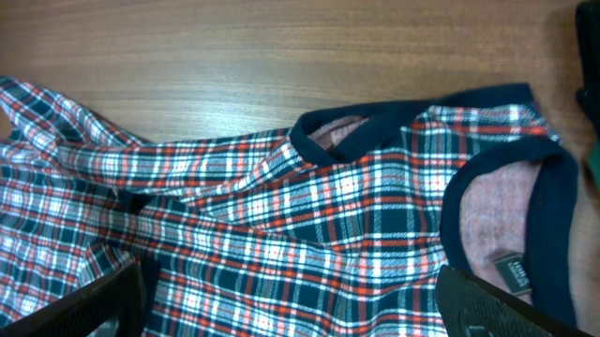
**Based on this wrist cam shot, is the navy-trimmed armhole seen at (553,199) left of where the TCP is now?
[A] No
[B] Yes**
[A] No

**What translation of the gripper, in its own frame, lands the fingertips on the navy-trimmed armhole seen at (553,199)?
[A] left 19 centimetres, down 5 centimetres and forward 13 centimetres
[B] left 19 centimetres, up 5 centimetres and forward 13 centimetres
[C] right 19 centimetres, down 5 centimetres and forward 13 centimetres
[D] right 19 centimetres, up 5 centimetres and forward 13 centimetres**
[C] right 19 centimetres, down 5 centimetres and forward 13 centimetres

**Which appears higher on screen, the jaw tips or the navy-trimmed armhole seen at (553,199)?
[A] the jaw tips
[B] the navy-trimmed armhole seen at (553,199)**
[B] the navy-trimmed armhole seen at (553,199)

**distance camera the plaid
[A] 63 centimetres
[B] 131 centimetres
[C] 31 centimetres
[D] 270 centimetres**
[C] 31 centimetres

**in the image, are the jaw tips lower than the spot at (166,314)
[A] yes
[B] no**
[B] no

